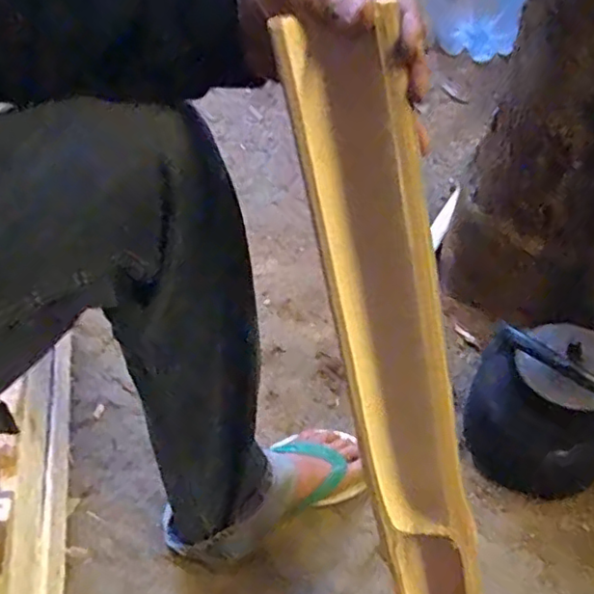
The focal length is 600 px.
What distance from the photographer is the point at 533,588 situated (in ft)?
2.021

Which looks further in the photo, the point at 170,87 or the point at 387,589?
the point at 387,589

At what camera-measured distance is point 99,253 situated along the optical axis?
0.443 metres

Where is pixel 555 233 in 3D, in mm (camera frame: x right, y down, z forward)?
(347, -85, 773)

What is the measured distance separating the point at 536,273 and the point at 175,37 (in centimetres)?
60.4

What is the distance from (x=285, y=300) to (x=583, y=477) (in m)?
0.506

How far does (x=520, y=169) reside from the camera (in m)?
0.773

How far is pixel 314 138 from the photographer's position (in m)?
0.357

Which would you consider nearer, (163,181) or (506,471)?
(163,181)

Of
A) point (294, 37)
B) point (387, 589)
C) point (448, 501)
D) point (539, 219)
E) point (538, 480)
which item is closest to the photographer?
point (294, 37)

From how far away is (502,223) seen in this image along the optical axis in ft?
2.716

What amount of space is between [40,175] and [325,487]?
45.1cm

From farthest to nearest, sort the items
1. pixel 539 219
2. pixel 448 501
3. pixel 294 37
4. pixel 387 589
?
pixel 539 219
pixel 387 589
pixel 448 501
pixel 294 37

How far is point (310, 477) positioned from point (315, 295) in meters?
0.341

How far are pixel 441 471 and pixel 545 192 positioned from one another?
493 mm

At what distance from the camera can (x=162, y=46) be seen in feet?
1.347

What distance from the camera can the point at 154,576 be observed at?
0.671 metres

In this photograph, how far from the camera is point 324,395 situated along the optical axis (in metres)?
0.827

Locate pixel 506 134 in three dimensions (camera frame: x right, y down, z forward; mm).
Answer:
(273, -209, 766)

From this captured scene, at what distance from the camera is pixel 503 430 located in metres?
0.716

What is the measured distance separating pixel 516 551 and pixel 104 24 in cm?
63.1

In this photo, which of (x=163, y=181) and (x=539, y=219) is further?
(x=539, y=219)

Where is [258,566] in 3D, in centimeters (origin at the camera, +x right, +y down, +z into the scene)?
(-4.1, 30.4, 67.1)
